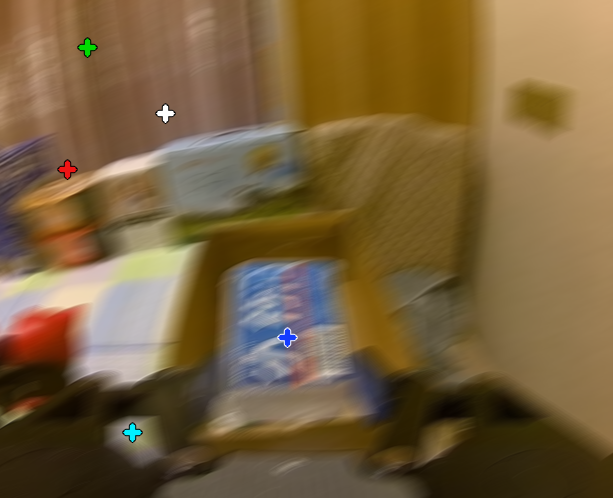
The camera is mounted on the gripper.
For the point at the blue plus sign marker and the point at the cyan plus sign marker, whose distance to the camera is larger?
the point at the cyan plus sign marker

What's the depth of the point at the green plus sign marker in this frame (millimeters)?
1140 mm

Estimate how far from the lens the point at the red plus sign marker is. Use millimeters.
1407 mm

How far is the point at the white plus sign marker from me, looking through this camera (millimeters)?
1407 mm

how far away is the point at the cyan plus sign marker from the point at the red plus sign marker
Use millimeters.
1567 mm

